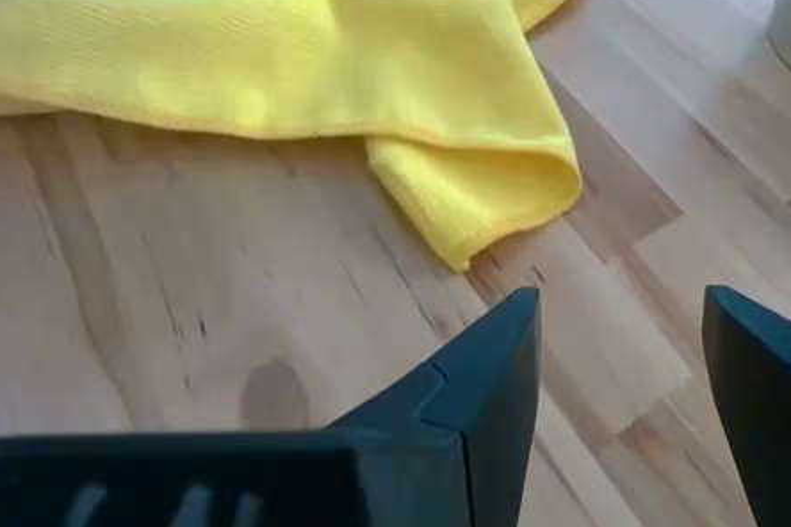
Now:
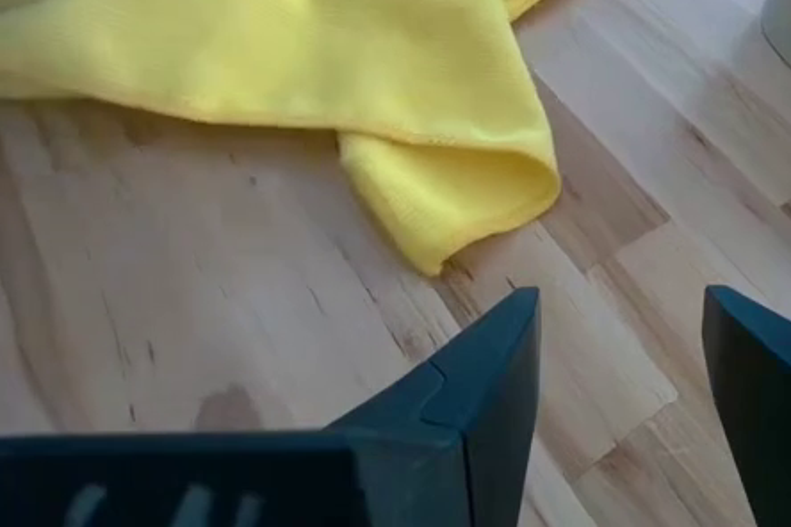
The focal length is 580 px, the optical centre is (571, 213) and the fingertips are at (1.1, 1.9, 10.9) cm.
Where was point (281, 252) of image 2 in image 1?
[319, 243]
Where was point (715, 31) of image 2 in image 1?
[723, 39]
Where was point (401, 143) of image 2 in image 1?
[430, 147]
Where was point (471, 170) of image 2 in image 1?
[497, 170]
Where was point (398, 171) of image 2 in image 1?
[426, 173]
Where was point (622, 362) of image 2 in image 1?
[641, 344]
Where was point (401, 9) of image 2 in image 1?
[421, 25]
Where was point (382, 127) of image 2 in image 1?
[409, 132]
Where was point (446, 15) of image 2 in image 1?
[463, 28]
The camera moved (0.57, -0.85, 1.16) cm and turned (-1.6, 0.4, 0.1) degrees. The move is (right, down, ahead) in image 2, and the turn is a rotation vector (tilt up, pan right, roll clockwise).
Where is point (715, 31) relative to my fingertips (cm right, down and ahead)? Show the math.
Same point in image 1: (723, 39)
Lens distortion: small, but the parallax is too slight for a reliable depth
Depth ≈ 29.6 cm
Right of the camera = (x − centre x) × depth / focal length = (715 − 571) × 29.6 / 580 = 7.3 cm
Down from the camera = (y − centre y) × depth / focal length = (31 − 213) × 29.6 / 580 = -9.3 cm
From the fingertips = (right, down, depth) − fingertips = (7.3, -9.3, 29.6) − (1.1, 1.9, 10.9) = (6.2, -11.2, 18.7) cm
Between the fingers? no
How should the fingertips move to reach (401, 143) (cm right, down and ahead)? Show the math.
Same point in image 1: (430, 147)
Lens distortion: small
Without the rotation = (430, 147) rotated by (1.6, -0.4, -0.1) degrees = (425, 131)
Shift in x = 425 − 401 = 24 px
Pixels from centre = 425 − 571 = -146 px
Depth = (focal length × move right − pixels from centre × move ahead) / shift = (580 × 0.57 − (-146) × 1.16) / 24 = (330.6 − (-169.36)) / 24 = 499.96 / 24 = 20.8 cm
Right of the camera = (x − centre x) × depth / focal length = (401 − 571) × 20.8 / 580 = -6.1 cm
Down from the camera = (y − centre y) × depth / focal length = (143 − 213) × 20.8 / 580 = -2.5 cm
From the fingertips = (right, down, depth) − fingertips = (-6.1, -2.5, 20.8) − (1.1, 1.9, 10.9) = (-7.2, -4.4, 9.9) cm
Between the fingers? no
